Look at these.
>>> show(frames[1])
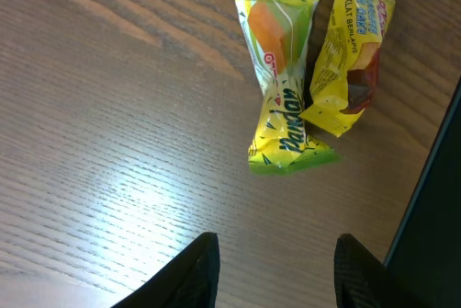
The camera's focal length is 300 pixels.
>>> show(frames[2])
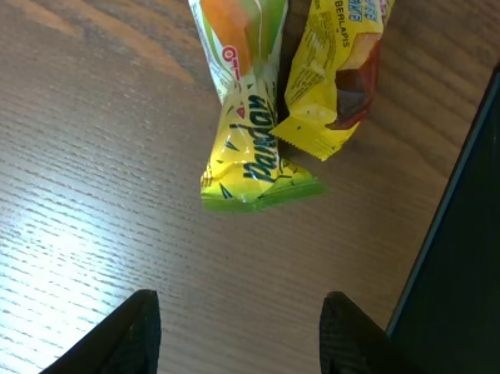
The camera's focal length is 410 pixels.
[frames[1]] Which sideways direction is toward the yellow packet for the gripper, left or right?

right

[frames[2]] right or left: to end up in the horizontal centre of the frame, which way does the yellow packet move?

left

